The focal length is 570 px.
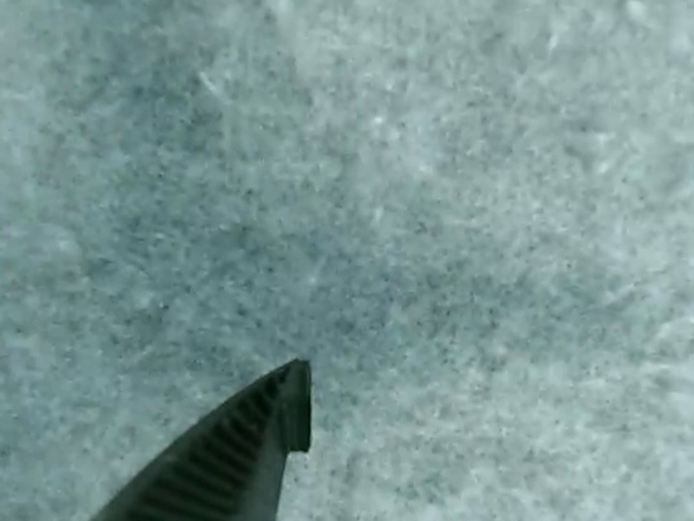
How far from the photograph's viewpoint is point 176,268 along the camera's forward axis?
0.465 ft

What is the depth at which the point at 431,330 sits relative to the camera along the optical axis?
0.140 m

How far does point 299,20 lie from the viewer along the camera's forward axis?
0.476ft

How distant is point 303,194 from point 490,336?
5.9 cm

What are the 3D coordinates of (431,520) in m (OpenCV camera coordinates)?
(0.021, 0.063, 0.138)

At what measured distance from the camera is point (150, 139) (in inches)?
5.66

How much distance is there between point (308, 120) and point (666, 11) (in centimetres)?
9.7

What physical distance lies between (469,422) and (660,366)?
0.049 m

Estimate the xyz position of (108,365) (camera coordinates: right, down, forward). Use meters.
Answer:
(-0.058, 0.026, 0.141)

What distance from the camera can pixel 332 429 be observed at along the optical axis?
0.139m

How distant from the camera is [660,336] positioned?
0.457 ft

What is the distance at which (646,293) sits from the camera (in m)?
0.140

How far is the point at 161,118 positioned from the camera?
14.4 centimetres

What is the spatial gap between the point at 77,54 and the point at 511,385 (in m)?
0.137

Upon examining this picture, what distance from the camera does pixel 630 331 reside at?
0.457 ft

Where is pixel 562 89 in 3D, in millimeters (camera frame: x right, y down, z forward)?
(55, -43, 144)

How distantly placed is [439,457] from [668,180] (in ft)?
0.296

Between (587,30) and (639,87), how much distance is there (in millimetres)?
20
